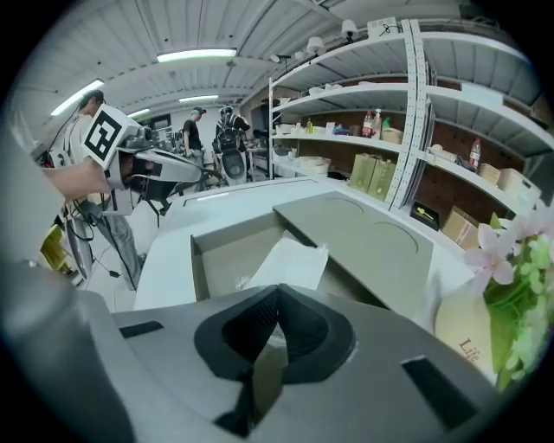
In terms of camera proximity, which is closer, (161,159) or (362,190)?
(161,159)

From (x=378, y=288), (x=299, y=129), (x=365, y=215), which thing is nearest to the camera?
(x=378, y=288)

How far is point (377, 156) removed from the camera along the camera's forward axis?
82.7 centimetres

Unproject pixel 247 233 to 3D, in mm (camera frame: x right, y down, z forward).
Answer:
(-55, 21, 231)

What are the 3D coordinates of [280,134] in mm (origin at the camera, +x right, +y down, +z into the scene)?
(36, -1277, 1710)

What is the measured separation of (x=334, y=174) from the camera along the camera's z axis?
4.479 feet

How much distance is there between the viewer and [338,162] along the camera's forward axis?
1.69m

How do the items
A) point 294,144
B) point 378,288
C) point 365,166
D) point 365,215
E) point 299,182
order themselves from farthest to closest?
point 294,144 > point 365,166 > point 299,182 > point 365,215 > point 378,288

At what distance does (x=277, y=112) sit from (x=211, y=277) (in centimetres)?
250.5

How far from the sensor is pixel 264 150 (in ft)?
9.88

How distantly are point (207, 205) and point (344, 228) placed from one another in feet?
1.14

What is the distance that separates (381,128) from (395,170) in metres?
0.36

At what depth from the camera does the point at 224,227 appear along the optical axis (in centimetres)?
20.5

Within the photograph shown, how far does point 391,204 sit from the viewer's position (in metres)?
0.76

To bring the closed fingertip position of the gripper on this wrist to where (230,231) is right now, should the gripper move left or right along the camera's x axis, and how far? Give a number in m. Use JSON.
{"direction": "left", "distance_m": 0.072}

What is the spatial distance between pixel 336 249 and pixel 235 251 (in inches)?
5.93

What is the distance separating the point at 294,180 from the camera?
550 mm

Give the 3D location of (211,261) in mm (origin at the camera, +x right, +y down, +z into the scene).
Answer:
(-101, 61, 184)

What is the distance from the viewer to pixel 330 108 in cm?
132.1

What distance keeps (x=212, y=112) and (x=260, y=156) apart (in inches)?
141.99

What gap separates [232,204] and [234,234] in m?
0.16

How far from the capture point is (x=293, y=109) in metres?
1.53

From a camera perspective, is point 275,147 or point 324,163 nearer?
point 324,163

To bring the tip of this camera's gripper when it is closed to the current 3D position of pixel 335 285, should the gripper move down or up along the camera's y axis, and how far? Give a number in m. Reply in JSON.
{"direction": "down", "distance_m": 0.028}

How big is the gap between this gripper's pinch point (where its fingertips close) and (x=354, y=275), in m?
0.08

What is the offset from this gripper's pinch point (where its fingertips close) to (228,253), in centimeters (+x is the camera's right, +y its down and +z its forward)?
(-7.1, -0.3, 9.3)

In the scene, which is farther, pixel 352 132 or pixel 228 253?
pixel 352 132
